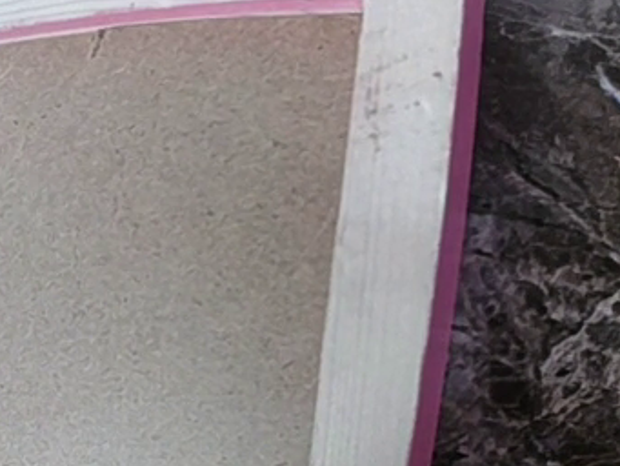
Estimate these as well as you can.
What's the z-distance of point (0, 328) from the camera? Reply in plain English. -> Point (0, 328) sits about 0.129 m away.
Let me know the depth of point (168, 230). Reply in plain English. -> About 0.114 m.
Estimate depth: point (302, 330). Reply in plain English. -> Point (302, 330) sits about 0.103 m away.
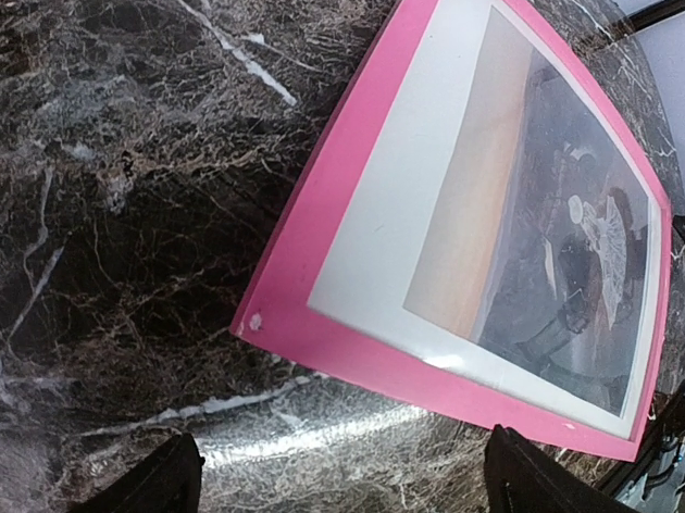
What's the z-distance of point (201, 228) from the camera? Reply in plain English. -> Point (201, 228) sits about 0.144 m away.
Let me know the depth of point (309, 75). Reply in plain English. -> About 0.171 m.
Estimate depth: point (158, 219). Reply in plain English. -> Point (158, 219) sits about 0.136 m away.
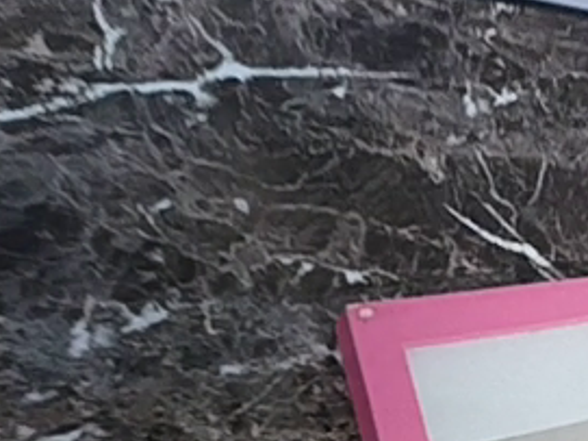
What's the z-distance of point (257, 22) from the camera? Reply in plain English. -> Point (257, 22) sits about 0.413 m away.
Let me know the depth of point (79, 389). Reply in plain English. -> About 0.281 m.
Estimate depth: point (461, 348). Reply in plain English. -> Point (461, 348) sits about 0.313 m away.
